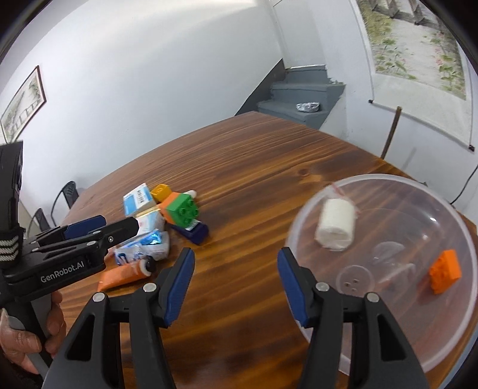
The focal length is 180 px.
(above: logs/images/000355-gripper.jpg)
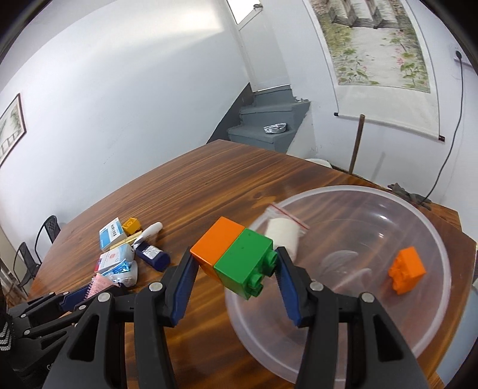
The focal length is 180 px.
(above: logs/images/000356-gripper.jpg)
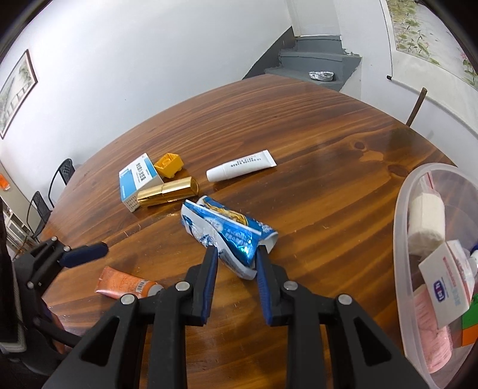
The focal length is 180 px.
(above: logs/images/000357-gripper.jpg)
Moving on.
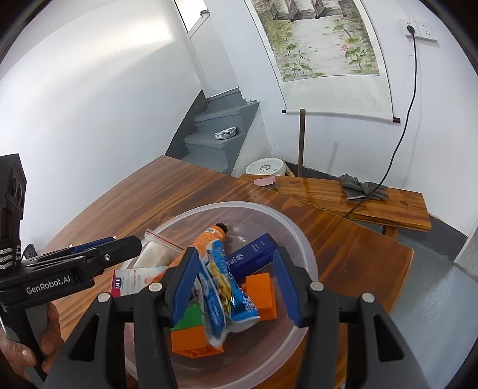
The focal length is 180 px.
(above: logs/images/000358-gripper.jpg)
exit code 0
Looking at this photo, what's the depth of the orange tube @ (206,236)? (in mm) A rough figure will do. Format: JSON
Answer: {"result_mm": 207}
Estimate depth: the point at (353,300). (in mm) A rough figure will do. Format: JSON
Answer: {"result_mm": 66}
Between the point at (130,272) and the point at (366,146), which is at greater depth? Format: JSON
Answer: {"result": "point at (366,146)"}
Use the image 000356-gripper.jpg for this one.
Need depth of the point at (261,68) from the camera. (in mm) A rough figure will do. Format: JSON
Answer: {"result_mm": 1547}
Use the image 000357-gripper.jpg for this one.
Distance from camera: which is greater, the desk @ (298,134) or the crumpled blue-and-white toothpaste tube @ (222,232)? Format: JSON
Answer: {"result": "desk"}
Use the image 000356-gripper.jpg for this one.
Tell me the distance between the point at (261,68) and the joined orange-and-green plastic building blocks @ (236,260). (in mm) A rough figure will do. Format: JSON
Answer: {"result_mm": 2087}
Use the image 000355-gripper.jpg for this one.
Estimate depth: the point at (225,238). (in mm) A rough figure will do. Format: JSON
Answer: {"result_mm": 224}
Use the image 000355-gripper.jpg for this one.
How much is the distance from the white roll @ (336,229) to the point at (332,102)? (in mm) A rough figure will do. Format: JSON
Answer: {"result_mm": 1362}
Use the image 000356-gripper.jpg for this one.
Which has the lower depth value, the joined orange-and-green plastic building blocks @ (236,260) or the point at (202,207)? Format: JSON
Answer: {"result": "joined orange-and-green plastic building blocks @ (236,260)"}
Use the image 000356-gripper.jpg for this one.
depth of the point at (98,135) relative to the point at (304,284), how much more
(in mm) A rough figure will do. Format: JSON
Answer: {"result_mm": 1342}
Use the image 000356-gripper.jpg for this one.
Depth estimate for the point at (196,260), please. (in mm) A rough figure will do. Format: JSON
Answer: {"result_mm": 105}
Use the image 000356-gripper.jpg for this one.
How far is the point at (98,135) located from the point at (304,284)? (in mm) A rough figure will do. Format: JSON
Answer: {"result_mm": 2128}
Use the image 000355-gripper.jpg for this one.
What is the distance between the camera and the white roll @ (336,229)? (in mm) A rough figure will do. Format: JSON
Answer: {"result_mm": 146}
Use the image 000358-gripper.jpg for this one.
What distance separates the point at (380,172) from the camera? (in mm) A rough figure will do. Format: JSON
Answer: {"result_mm": 778}
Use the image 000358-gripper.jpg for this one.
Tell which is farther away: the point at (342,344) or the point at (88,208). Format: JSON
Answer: {"result": "point at (88,208)"}
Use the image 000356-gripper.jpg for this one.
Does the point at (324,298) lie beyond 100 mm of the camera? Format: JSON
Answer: {"result": false}
